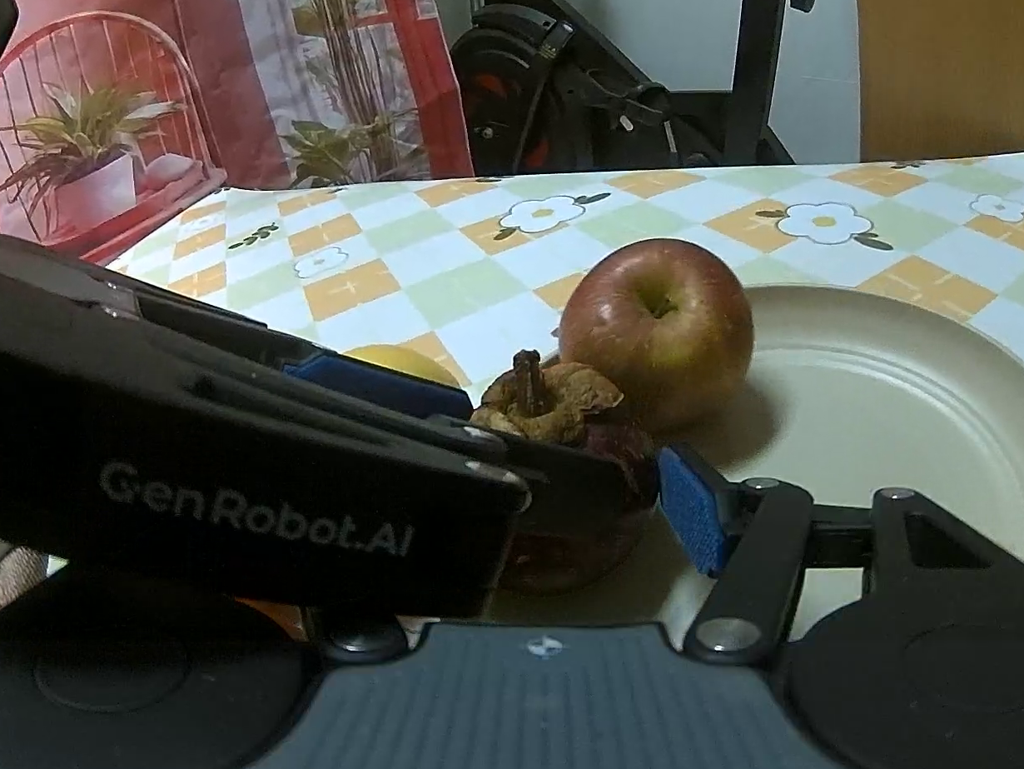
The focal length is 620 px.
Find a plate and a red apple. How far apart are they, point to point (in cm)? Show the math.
Plate: pixel (865, 391), depth ≈ 20.4 cm
Red apple: pixel (662, 316), depth ≈ 18.8 cm
Gap across the image ≈ 8.6 cm
Depth gap = 20.4 - 18.8 = 1.6 cm
Distance = √(gap across the image² + depth gap²) = √(8.6² + 1.6²) = 8.7 cm
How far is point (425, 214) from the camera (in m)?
0.450
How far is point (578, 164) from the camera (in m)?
1.229
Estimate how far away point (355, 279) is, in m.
0.381
